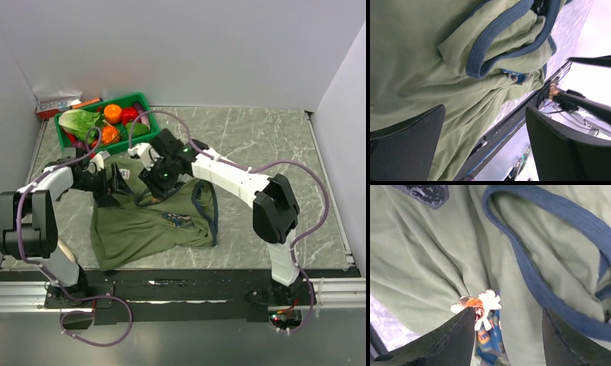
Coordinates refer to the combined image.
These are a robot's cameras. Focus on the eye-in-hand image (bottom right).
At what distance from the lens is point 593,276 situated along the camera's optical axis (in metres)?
0.189

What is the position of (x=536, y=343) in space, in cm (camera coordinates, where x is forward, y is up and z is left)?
(20.8, -5.9, -4.0)

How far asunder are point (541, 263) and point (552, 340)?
0.358 feet

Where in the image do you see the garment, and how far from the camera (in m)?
(405,259), 0.272 m

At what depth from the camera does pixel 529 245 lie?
208mm

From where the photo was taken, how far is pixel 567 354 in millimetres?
77

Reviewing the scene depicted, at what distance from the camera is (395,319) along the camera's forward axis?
0.309m

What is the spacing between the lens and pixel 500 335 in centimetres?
25.0

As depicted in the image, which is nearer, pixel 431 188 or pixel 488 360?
pixel 431 188

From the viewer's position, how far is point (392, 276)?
272mm

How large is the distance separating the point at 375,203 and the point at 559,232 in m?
0.188

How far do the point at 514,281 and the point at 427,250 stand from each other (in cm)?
9.1

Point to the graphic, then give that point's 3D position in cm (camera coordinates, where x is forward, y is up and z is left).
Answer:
[491, 343], at (26.4, -7.3, -0.2)

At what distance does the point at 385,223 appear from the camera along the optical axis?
0.264 meters

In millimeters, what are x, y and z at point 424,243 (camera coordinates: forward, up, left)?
(244, 30, 63)

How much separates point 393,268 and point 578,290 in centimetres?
19.6

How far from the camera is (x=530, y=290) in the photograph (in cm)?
21.0

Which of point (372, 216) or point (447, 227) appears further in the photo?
point (372, 216)

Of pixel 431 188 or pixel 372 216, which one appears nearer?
pixel 431 188
